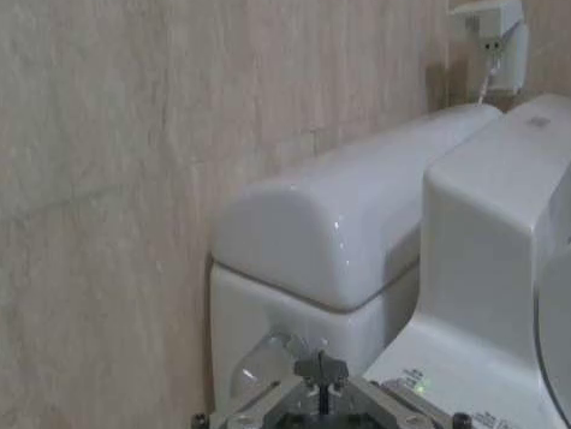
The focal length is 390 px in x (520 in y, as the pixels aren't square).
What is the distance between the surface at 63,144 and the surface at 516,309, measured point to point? 30.8 cm
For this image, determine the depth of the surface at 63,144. 28.7 cm
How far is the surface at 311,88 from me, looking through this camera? 49.5 cm
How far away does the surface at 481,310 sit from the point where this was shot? 22.3 cm
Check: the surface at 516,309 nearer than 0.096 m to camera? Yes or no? no
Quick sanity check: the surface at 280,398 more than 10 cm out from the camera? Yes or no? yes
